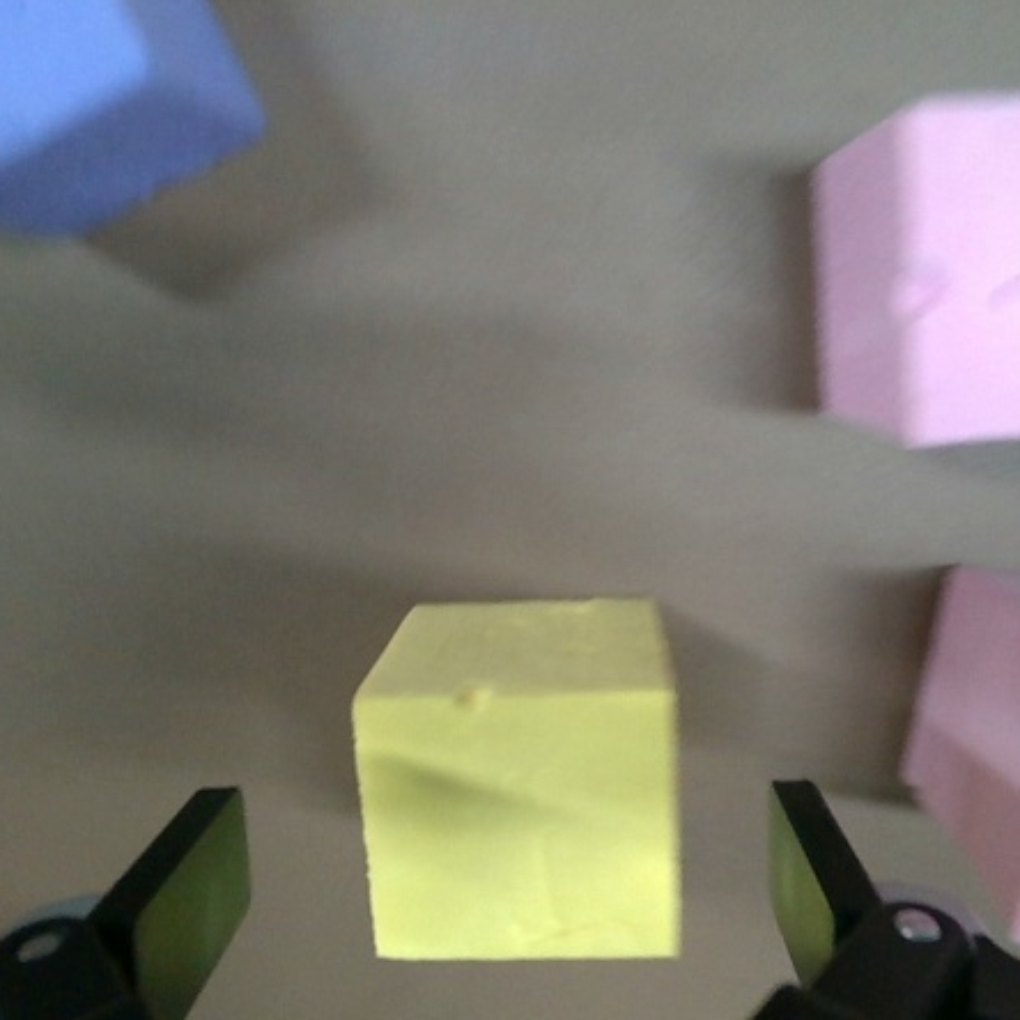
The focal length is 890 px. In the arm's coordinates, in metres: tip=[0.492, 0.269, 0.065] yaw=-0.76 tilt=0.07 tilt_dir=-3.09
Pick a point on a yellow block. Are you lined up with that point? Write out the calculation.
Yellow block: at (518, 777)
Where the gripper would land: (515, 767)
Error right in the picture ≈ 0.000 m
Error up in the picture ≈ -0.003 m
Picture right, in the arm's axes = (cos(yaw), sin(yaw)) = (cos(-0.76), sin(-0.76)) = (0.725, -0.689)
Picture up, in the arm's axes = (-sin(yaw), cos(yaw)) = (0.689, 0.725)
Move = error right · picture right + error up · picture up = 0.000 · (0.725, -0.689) + (-0.003) · (0.689, 0.725) = (-0.002, -0.002) m
New position = tip + move = (0.492, 0.269) + (-0.002, -0.002) = (0.490, 0.267) m
Distance to move = √((-0.002)² + (-0.002)²) = 0.003 m
Lined up (within 0.02 m)? 0.003 < 0.02, so yes
